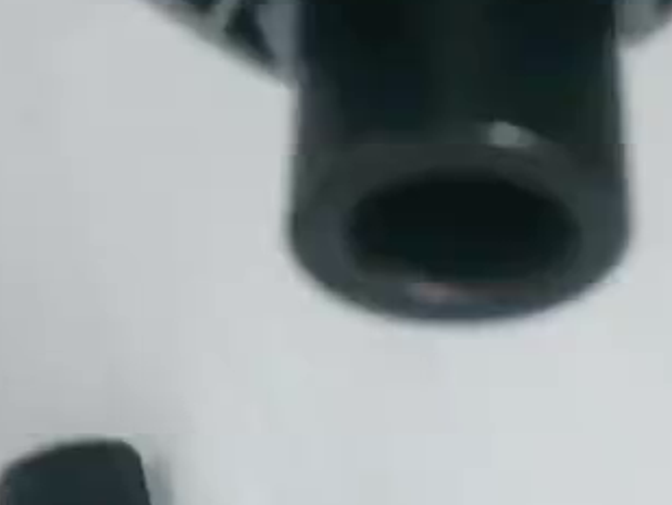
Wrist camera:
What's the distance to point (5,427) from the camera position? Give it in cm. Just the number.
26.4
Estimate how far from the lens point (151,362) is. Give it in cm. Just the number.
26.2
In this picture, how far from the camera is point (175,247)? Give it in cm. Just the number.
25.2
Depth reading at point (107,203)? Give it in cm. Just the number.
24.7
